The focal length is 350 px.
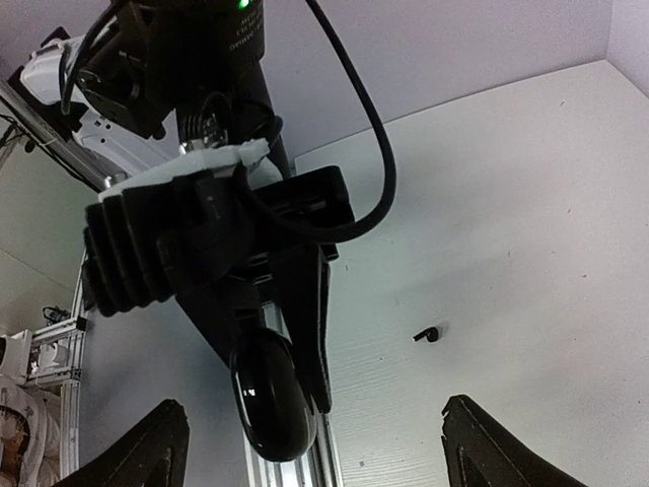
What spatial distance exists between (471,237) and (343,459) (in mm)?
328

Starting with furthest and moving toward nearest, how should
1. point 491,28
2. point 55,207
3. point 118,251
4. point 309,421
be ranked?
1. point 55,207
2. point 491,28
3. point 309,421
4. point 118,251

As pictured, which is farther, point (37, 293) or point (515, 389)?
point (37, 293)

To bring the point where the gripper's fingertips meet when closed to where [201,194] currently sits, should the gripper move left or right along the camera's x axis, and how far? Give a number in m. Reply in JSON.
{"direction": "left", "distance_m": 0.025}

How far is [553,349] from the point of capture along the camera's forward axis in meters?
0.33

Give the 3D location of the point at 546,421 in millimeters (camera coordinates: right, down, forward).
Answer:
(254, 196, 295)

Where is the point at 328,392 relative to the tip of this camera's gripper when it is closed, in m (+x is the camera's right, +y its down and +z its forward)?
(0.005, 0.015, 0.055)

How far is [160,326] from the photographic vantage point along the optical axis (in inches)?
22.33

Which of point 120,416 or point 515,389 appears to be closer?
point 515,389

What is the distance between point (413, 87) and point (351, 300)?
377 mm

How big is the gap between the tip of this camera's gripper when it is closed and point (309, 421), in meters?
0.03

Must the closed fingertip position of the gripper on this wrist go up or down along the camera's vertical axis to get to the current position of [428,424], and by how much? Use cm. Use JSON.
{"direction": "down", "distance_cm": 15.4}

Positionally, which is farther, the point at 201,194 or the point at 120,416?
the point at 120,416

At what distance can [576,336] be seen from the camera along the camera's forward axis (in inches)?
12.77

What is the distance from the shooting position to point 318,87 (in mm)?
533

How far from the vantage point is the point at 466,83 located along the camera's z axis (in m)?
0.55

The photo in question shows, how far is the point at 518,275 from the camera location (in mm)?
390

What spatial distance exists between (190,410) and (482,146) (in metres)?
0.61

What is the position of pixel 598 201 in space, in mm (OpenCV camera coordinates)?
(401, -61, 383)

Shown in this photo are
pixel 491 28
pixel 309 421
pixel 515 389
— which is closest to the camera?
pixel 309 421

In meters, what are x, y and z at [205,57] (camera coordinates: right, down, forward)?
(-0.047, -0.078, 0.127)

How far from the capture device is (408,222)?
0.49 m

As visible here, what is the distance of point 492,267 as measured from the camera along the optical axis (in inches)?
16.15

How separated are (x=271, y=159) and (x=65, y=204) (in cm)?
129.8

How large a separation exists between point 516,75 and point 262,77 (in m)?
0.58

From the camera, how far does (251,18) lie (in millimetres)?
123

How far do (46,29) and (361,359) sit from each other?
0.67 meters
